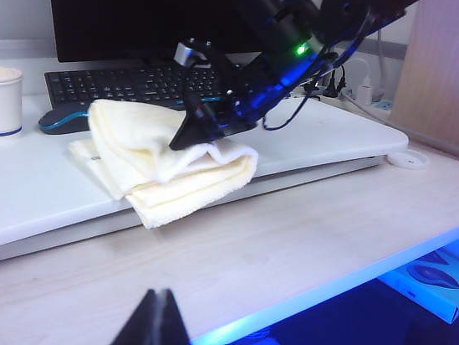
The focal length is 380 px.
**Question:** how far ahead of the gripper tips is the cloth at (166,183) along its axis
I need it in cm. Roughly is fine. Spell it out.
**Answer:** Twenty-eight centimetres

